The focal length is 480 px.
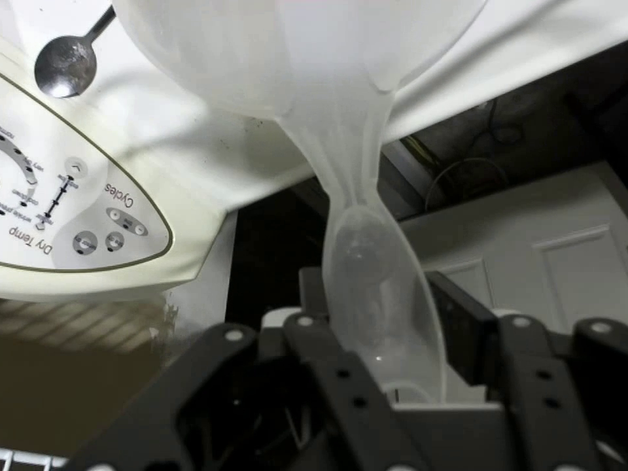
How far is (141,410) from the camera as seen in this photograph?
9.0cm

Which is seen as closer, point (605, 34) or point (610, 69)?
point (605, 34)

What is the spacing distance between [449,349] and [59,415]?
63.1 cm

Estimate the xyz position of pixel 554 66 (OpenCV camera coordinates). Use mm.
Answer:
(191, -135, 395)

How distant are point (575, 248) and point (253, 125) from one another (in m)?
1.264

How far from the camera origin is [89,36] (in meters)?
0.363

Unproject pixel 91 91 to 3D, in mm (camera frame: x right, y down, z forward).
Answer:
(-191, -124, 403)

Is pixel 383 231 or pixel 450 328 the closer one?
pixel 450 328

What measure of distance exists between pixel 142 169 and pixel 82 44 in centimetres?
12.7

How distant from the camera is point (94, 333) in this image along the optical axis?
2.143ft

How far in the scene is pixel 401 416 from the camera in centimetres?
9.4

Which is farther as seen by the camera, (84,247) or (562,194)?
(562,194)

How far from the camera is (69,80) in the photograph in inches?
15.11

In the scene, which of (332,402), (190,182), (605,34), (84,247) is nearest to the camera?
(332,402)

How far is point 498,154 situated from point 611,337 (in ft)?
4.970

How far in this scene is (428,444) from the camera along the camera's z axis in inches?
3.44

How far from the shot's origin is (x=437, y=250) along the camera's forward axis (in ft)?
5.444

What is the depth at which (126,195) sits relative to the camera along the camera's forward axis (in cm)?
44.7

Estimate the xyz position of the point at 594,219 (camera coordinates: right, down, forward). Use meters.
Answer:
(0.798, -0.045, 1.416)

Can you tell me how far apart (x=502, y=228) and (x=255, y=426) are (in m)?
1.571

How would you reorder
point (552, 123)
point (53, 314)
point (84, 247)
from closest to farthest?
1. point (84, 247)
2. point (53, 314)
3. point (552, 123)

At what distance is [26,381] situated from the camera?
0.586 metres
